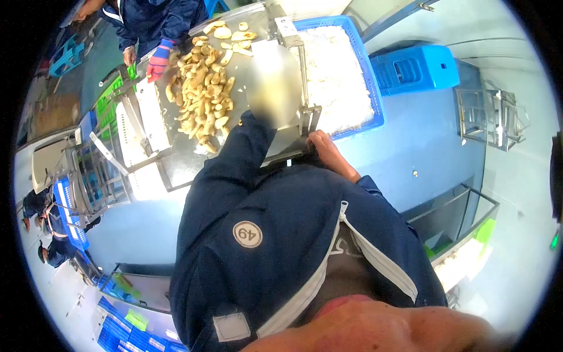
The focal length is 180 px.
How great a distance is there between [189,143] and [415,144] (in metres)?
1.695

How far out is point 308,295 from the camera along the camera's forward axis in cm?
12.7

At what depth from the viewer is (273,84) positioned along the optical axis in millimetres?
474

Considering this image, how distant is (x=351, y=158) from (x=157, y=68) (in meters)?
1.454

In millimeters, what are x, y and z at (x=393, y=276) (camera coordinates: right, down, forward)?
(95, 93, 131)

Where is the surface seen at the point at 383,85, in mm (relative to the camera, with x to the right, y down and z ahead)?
(636, -637, 1017)

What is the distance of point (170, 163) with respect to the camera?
572mm

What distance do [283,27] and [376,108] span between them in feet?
2.092

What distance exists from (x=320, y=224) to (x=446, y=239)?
2556mm

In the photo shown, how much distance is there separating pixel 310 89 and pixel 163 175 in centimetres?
69.9

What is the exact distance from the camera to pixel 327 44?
0.642m

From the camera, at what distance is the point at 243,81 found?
20.20 inches

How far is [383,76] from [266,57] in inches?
35.75

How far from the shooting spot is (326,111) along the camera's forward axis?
75.6 cm

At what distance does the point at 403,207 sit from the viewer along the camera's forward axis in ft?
5.171

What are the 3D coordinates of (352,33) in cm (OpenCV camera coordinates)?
(27.8, -65.9, 59.7)

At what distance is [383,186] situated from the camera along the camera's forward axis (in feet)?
5.177

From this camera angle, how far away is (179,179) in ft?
1.965
